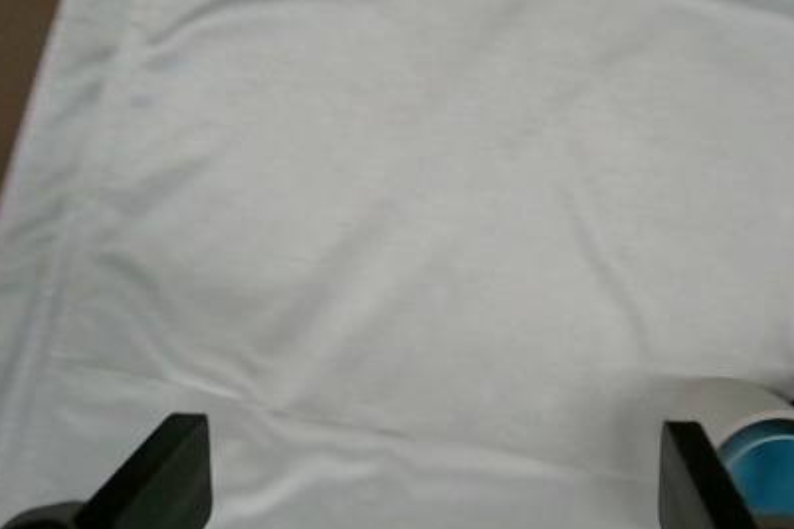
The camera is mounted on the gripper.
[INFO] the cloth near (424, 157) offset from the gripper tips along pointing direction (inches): 12.7
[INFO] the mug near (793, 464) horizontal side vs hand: right
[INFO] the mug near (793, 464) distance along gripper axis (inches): 8.6
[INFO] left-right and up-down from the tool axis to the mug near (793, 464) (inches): right by 6.6, down by 4.4
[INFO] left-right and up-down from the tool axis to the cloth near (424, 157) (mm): left by 28, up by 39
